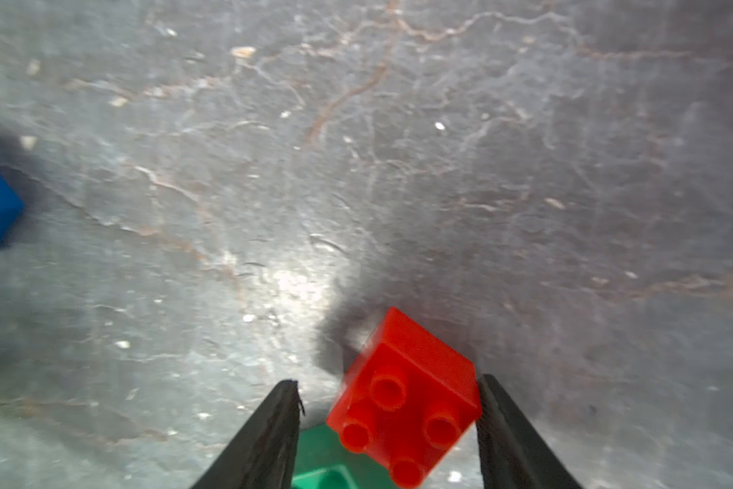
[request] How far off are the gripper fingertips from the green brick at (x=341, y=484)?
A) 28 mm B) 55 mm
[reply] A
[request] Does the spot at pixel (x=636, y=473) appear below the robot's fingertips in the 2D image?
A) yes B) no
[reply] A
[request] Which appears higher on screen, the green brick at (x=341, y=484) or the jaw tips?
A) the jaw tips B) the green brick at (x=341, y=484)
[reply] A
